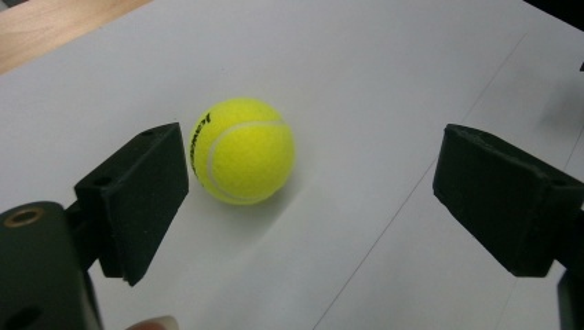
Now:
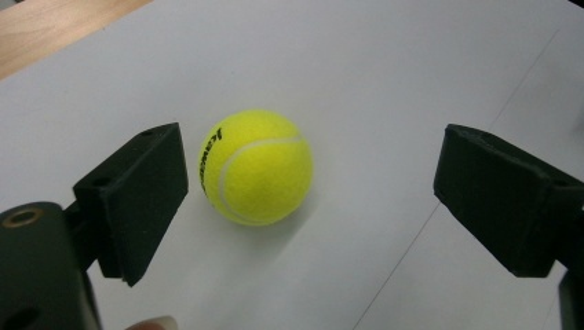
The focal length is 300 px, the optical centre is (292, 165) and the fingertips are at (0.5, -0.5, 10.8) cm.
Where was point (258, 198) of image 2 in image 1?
[243, 175]
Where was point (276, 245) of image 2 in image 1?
[261, 225]
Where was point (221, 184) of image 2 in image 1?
[209, 163]
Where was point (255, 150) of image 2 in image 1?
[241, 131]
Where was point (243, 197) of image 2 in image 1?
[229, 173]
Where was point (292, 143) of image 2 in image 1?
[275, 126]
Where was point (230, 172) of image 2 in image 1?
[217, 151]
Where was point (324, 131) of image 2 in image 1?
[308, 122]
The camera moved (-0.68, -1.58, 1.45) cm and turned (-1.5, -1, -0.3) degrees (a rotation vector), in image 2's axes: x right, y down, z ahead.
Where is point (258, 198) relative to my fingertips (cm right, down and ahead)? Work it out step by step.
Match in image 1: (243, 175)
Lens distortion: small
Without the rotation = (243, 175) rotated by (1.5, 1, 0.3) degrees = (248, 167)
Shift in y = 167 - 198 = -31 px
Pixels from centre = 167 - 165 = 2 px
Depth = (focal length * move down - pixels from centre * move ahead) / shift = (300 * (-1.58) - 2 * 1.45) / (-31) = (-474 - 2.9) / (-31) = -476.9 / (-31) = 15.4 cm
Right of the camera = (x - centre x) * depth / focal length = (258 - 292) * 15.4 / 300 = -1.7 cm
Down from the camera = (y - centre y) * depth / focal length = (198 - 165) * 15.4 / 300 = 1.7 cm
Offset = (right, down, depth) - fingertips = (-1.7, 1.7, 15.4) - (0.5, -0.5, 10.8) = (-2.2, 2.2, 4.6) cm
Between the fingers? no
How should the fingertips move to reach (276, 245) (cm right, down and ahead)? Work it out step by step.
Match in image 1: (261, 225)
Lens distortion: small
Without the rotation = (261, 225) rotated by (1.5, 1, 0.3) degrees = (266, 217)
Shift in y = 217 - 245 = -28 px
Pixels from centre = 217 - 165 = 52 px
Depth = (focal length * move down - pixels from centre * move ahead) / shift = (300 * (-1.58) - 52 * 1.45) / (-28) = (-474 - 75.4) / (-28) = -549.4 / (-28) = 19.6 cm
Right of the camera = (x - centre x) * depth / focal length = (276 - 292) * 19.6 / 300 = -1.0 cm
Down from the camera = (y - centre y) * depth / focal length = (245 - 165) * 19.6 / 300 = 5.2 cm
Offset = (right, down, depth) - fingertips = (-1.0, 5.2, 19.6) - (0.5, -0.5, 10.8) = (-1.5, 5.7, 8.8) cm
Between the fingers? no
